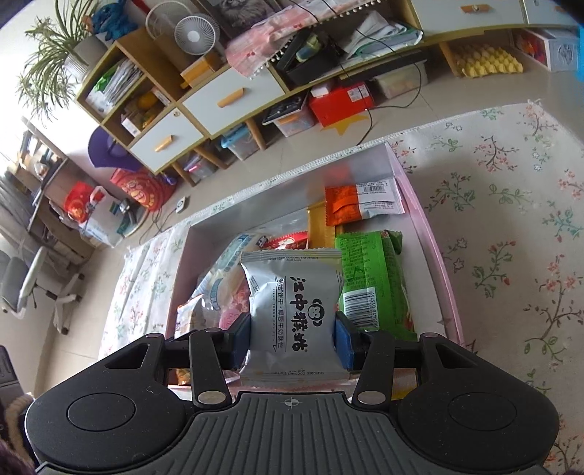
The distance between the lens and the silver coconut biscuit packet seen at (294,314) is 4.9 in.
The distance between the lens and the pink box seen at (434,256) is 6.4 in.
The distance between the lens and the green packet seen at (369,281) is 6.6 in.
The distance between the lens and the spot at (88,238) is 65.7 in.
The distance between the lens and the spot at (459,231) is 7.6 in.
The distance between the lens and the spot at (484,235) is 7.1 in.
